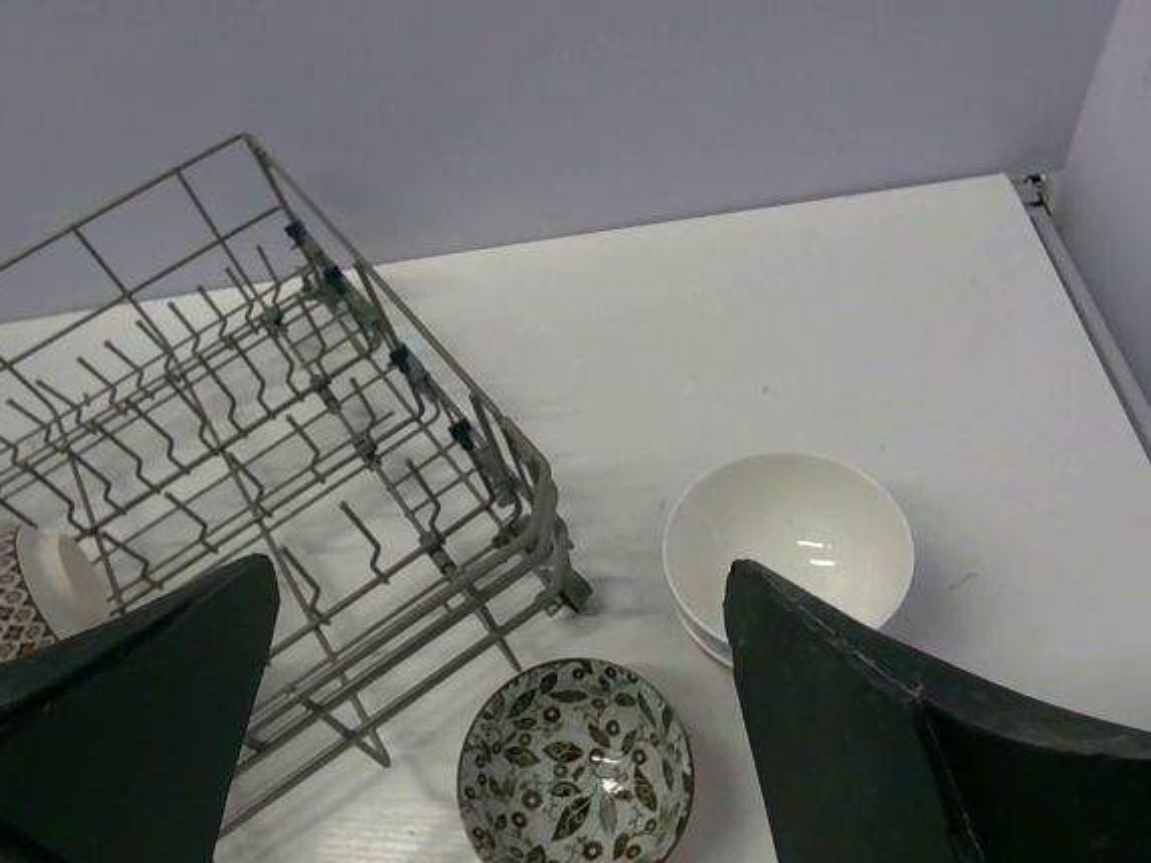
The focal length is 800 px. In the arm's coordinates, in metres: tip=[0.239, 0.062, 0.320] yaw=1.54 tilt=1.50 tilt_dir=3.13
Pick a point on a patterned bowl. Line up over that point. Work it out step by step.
Patterned bowl: pixel (576, 769)
Going straight down, the gripper lands at: (657, 850)
Offset right in the picture ≈ -0.044 m
Offset up in the picture ≈ 0.050 m
Picture right, in the arm's axes = (cos(yaw), sin(yaw)) = (cos(1.54), sin(1.54)) = (0.031, 1.000)
Picture up, in the arm's axes = (-sin(yaw), cos(yaw)) = (-1.000, 0.031)
Move = offset right · picture right + offset up · picture up = -0.044 · (0.031, 1.000) + 0.050 · (-1.000, 0.031) = (-0.051, -0.042) m
New position = tip + move = (0.239, 0.062) + (-0.051, -0.042) = (0.188, 0.020) m
Length of the move = √((-0.051)² + (-0.042)²) = 0.066 m
Lined up to begin with (within 0.02 m)? 0.066 ≥ 0.02, so no
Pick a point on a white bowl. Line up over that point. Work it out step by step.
White bowl: pixel (809, 518)
Going straight down, the gripper lands at: (657, 850)
Offset right in the picture ≈ 0.096 m
Offset up in the picture ≈ 0.157 m
Picture right, in the arm's axes = (cos(yaw), sin(yaw)) = (cos(1.54), sin(1.54)) = (0.031, 1.000)
Picture up, in the arm's axes = (-sin(yaw), cos(yaw)) = (-1.000, 0.031)
Move = offset right · picture right + offset up · picture up = 0.096 · (0.031, 1.000) + 0.157 · (-1.000, 0.031) = (-0.154, 0.101) m
New position = tip + move = (0.239, 0.062) + (-0.154, 0.101) = (0.085, 0.163) m
Length of the move = √((-0.154)² + 0.101²) = 0.184 m
Lined up to begin with (within 0.02 m)? 0.184 ≥ 0.02, so no
